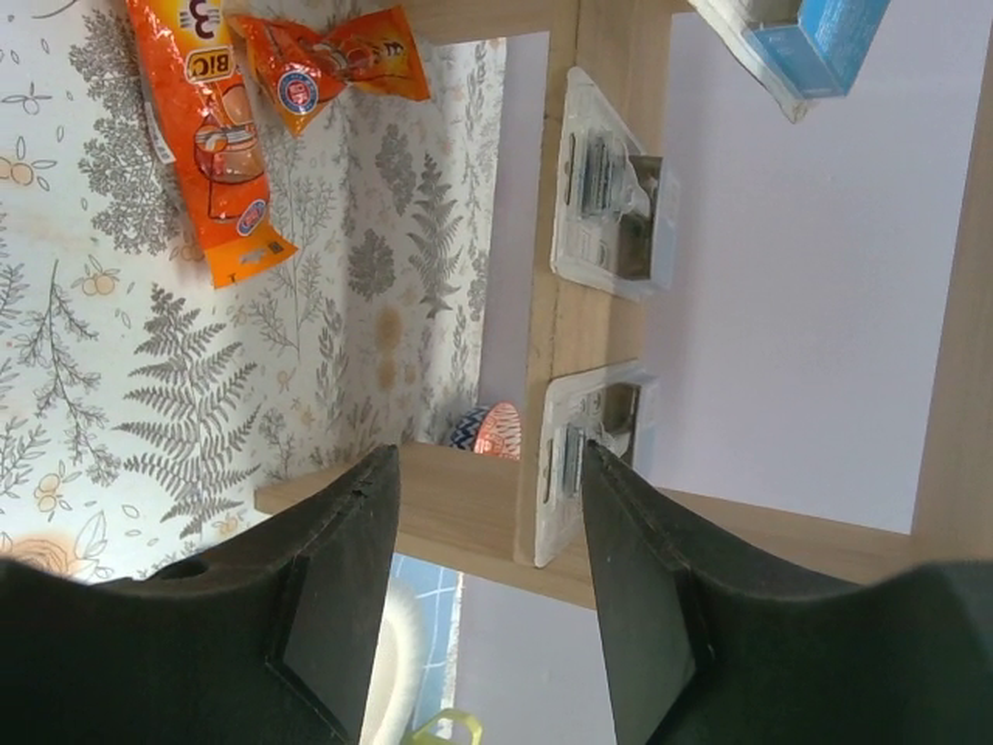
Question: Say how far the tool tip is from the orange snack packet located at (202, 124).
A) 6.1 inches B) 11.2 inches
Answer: B

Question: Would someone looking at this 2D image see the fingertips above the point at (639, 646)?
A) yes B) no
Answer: A

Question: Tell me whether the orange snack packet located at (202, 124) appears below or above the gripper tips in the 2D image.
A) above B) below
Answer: A

